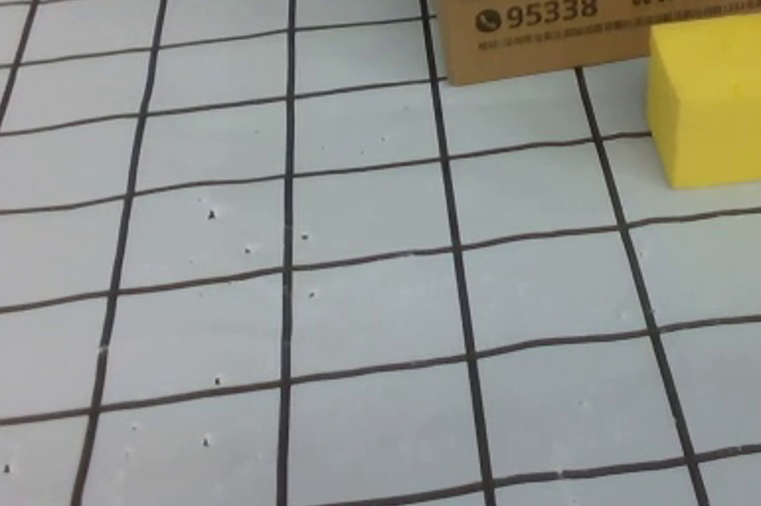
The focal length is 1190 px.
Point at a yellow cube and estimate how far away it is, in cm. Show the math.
Position in the image: (722, 95)
Edges: (714, 19), (733, 182)
Size in the image = √((733 − 714)² + (182 − 19)²) = 164 px
Physical size ≈ 5.1 cm
Distance = focal length × physical size / size in the image = 1190 × 5.1 / 164 = 37.0 cm
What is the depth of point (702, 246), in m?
0.353
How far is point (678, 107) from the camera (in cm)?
34.8
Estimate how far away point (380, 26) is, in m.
0.453
